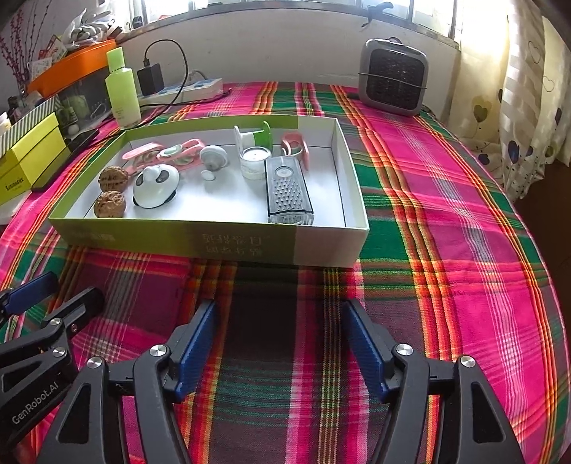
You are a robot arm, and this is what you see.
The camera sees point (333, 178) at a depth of 7.8 in.
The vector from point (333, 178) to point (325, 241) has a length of 3.7 in.
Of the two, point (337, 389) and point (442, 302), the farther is point (442, 302).
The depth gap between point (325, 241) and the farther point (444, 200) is 2.7 in.
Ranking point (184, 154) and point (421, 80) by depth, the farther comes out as point (421, 80).
